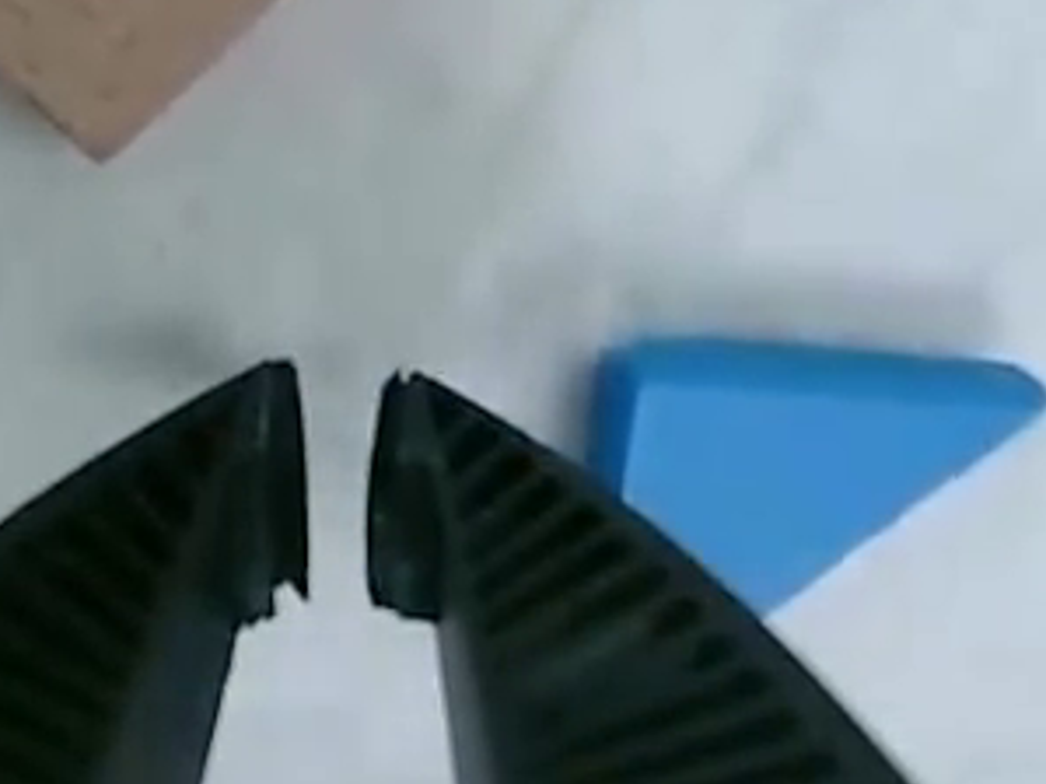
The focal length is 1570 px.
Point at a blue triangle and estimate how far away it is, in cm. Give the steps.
Pixel: (785, 439)
Edges: (806, 586), (823, 345)
Span in pixels = √((823 - 806)² + (586 - 345)²) = 242 px
Actual span ≈ 1.9 cm
Depth = focal length × actual span / span in pixels = 1570 × 1.9 / 242 = 12.3 cm
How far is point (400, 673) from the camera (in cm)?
13.3
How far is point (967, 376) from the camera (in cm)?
12.4
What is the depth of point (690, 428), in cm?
12.0
